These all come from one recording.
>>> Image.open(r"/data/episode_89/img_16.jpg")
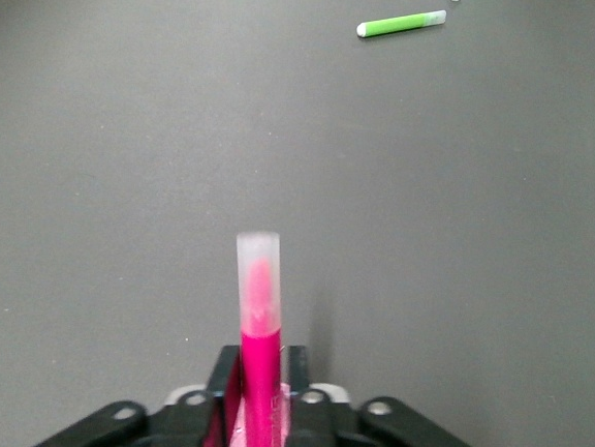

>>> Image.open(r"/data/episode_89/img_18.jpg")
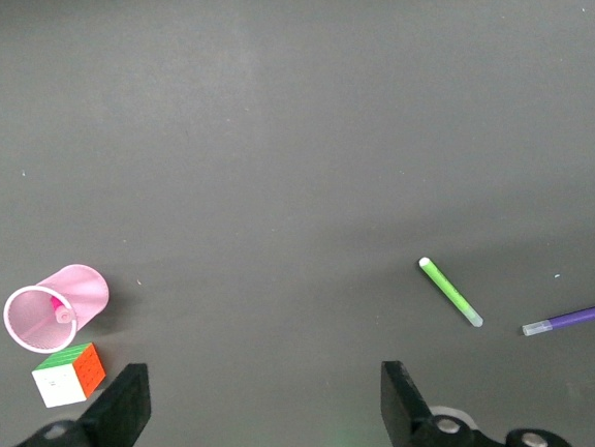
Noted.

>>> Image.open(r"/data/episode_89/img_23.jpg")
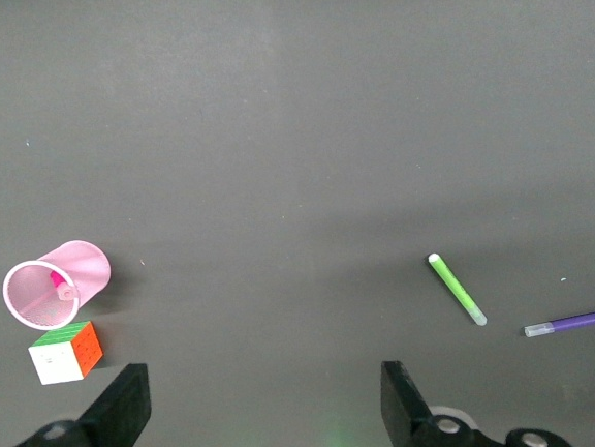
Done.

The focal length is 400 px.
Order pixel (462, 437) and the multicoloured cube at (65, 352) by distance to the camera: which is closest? pixel (462, 437)
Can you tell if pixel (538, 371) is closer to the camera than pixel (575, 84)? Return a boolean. false
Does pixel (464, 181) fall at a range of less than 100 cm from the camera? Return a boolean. true
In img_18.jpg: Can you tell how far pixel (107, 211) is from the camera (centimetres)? 55.1 cm
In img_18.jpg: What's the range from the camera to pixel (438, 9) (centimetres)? 49.3 cm
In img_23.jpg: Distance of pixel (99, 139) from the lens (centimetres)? 51.9 cm
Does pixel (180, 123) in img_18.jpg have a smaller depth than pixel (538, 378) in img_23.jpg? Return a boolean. true
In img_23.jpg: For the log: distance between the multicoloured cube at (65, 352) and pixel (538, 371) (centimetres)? 68.7 cm
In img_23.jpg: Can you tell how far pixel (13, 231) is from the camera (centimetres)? 55.0 cm
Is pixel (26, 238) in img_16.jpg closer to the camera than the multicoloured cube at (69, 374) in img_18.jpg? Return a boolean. true
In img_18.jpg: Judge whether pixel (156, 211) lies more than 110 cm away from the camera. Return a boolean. false
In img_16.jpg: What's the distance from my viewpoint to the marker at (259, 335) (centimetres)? 14.1 cm
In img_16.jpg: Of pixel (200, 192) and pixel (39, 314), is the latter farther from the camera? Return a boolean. false
